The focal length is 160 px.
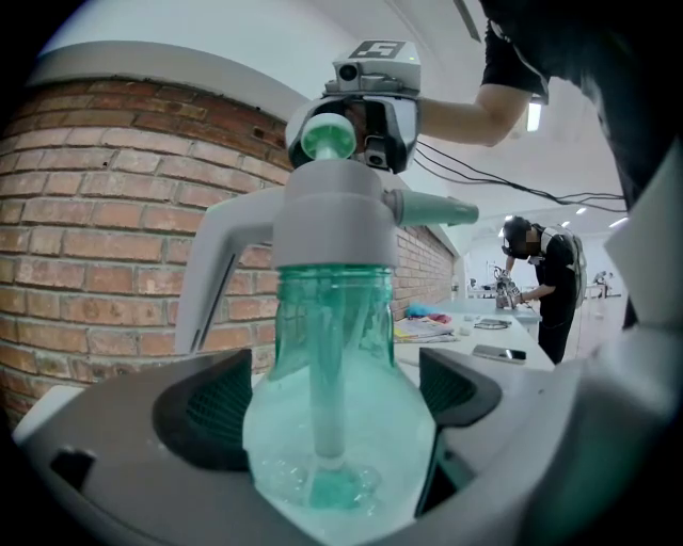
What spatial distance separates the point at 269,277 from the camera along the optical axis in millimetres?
361

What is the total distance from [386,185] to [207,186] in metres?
0.692

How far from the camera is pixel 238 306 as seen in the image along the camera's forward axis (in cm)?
30.5

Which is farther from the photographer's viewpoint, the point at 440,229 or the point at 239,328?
the point at 440,229

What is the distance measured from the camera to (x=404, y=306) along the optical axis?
888mm

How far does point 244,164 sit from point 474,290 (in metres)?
4.767

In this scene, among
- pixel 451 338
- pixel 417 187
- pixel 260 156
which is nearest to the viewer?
pixel 260 156

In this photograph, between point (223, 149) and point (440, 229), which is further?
point (440, 229)

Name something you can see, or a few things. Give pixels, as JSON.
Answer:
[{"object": "translucent green spray bottle", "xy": [332, 421]}, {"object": "green knob", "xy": [326, 137]}, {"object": "person", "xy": [542, 279]}]

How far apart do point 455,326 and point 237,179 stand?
0.953 metres

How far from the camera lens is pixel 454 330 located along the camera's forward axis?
580 mm

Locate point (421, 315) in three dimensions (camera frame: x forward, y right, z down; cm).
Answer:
(83.1, 45.5, 23.6)

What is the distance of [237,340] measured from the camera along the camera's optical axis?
295 mm

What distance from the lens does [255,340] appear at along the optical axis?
0.323 metres

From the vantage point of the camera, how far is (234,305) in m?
0.299

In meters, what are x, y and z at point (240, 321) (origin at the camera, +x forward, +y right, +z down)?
(0.305, -0.210, 0.104)

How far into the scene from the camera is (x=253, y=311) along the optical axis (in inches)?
12.88

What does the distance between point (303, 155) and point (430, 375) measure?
0.158 metres
